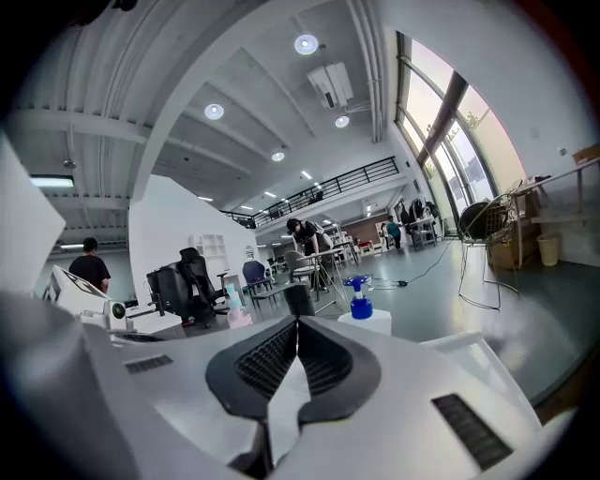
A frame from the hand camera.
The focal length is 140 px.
Camera distance of the spot at <397, 138> in feet?
Answer: 11.9
Which is nearer in depth, the spot at <240, 284> or the spot at <236, 230>?
Answer: spot at <240, 284>
Distance of the spot at <187, 262> from the lens in feet?
Answer: 5.4
Please identify which of the spot at <245, 122> and the spot at <199, 288> is nearest the camera.
Answer: spot at <199, 288>
